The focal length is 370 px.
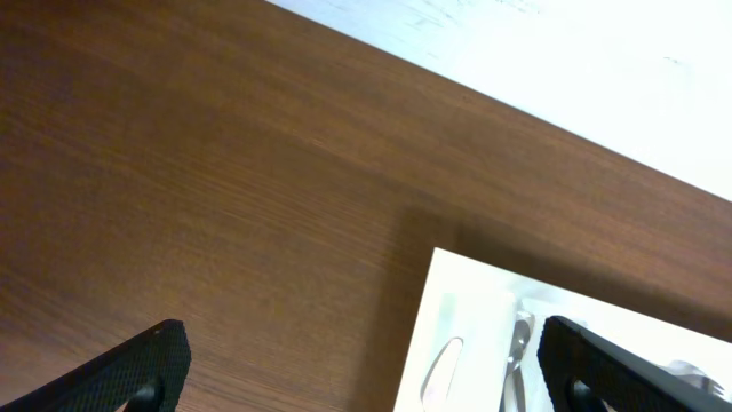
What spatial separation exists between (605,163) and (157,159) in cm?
53.7

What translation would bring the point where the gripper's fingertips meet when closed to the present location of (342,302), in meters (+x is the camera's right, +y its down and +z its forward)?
(-0.025, 0.066, 0.291)

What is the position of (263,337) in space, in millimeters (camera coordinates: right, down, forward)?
(-103, 129, 367)

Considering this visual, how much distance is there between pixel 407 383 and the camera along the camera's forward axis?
333 mm

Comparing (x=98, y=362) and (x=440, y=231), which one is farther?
(x=440, y=231)

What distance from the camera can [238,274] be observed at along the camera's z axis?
1.234 ft

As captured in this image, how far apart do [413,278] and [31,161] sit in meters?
0.407

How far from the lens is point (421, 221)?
41.9cm

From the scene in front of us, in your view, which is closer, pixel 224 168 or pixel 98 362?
pixel 98 362

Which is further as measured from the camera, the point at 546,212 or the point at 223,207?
the point at 546,212

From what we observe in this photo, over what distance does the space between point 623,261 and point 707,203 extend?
161 millimetres

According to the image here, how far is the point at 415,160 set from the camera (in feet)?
1.425

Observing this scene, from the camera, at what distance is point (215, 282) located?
0.371m

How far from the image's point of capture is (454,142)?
1.470ft

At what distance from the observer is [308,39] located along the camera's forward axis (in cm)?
44.6

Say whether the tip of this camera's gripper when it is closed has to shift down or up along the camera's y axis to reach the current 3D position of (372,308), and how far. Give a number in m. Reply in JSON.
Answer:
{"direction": "down", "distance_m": 0.073}

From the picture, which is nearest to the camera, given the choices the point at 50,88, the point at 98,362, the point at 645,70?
the point at 98,362

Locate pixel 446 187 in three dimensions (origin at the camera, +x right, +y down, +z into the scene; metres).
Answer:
(0.092, -0.023, 0.433)

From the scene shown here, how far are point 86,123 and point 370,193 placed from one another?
30.8 cm

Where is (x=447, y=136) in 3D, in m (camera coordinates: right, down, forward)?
(0.097, -0.085, 0.448)

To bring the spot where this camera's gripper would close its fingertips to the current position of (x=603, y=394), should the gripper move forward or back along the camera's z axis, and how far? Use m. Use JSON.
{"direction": "back", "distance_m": 0.023}

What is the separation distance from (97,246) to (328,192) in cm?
23.4

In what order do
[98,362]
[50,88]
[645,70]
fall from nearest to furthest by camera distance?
[98,362] → [645,70] → [50,88]

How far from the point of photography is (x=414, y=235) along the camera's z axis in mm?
414

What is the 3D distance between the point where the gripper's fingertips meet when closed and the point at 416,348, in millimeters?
268

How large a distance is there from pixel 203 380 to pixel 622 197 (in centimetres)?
52.7

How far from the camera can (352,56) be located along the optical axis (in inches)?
17.75
